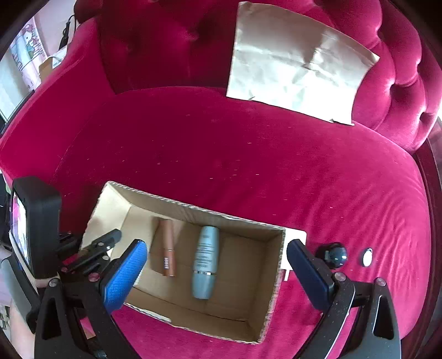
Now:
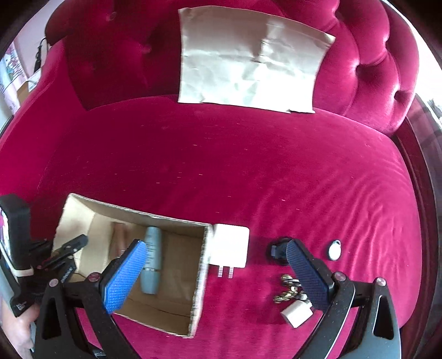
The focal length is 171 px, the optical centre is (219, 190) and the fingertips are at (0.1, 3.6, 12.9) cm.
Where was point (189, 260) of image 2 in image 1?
[247, 263]
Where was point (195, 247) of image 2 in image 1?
[255, 250]
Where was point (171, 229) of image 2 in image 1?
[233, 230]
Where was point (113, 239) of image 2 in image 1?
[155, 237]
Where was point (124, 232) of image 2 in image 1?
[171, 229]
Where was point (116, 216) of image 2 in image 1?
[165, 211]
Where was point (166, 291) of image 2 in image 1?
[219, 296]
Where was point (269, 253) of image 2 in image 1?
[322, 257]
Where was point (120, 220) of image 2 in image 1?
[167, 216]
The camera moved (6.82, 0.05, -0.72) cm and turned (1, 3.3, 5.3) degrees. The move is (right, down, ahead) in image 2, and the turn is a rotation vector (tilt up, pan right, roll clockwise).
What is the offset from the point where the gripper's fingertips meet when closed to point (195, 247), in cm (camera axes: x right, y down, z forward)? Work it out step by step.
Match in image 1: (255, 250)
Lens distortion: small
With the camera's turn undone = (255, 250) rotated by (-1, -3.3, -5.3) degrees = (250, 250)
Shift in x = 250 - 195 = 55 px
Pixels from centre = 250 - 219 = 31 px
Depth = (focal length × move right - pixels from centre × move ahead) / shift = (171 × 6.82 - 31 × (-0.72)) / 55 = (1166.22 - (-22.32)) / 55 = 1188.54 / 55 = 21.6 cm
Right of the camera ≈ -3.1 cm
Down from the camera ≈ 7.6 cm
From the fingertips = (right, down, depth) - fingertips = (-3.1, 7.6, 21.6) - (0.1, 3.6, 12.9) = (-3.2, 4.0, 8.7) cm
Between the fingers? no
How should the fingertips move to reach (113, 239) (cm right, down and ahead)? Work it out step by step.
Match in image 1: (155, 237)
Lens distortion: too large to triangulate
Estimated depth ≈ 21.3 cm
Right of the camera ≈ -15.9 cm
Down from the camera ≈ 7.3 cm
From the fingertips = (right, down, depth) - fingertips = (-15.9, 7.3, 21.3) - (0.1, 3.6, 12.9) = (-16.0, 3.7, 8.4) cm
Between the fingers? no
